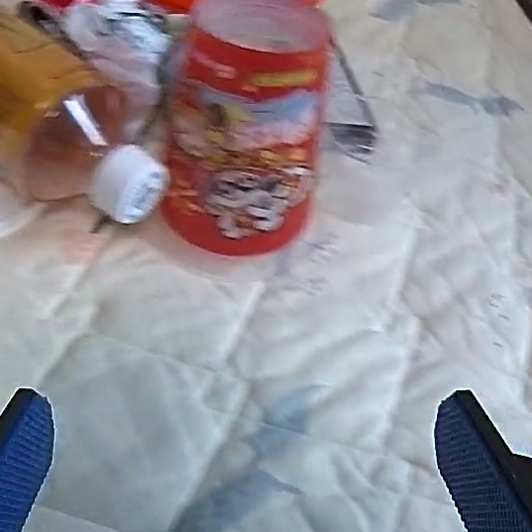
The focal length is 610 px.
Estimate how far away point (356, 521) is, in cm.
21.6
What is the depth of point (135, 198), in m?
0.25
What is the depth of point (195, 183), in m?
0.26
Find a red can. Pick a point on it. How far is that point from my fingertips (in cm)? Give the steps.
Where the fingertips would meet: pixel (244, 398), depth ≈ 13.1 cm
Red can: pixel (248, 97), depth ≈ 22.5 cm
Ahead = object depth − fingertip depth = 22.5 − 13.1 = 9.4 cm
Right of the fingertips ≈ 0.1 cm
Down from the fingertips ≈ -8.8 cm
Total distance = √(ahead² + right² + down²) = √(9.4² + 0.1² + (-8.8)²) = 12.9 cm
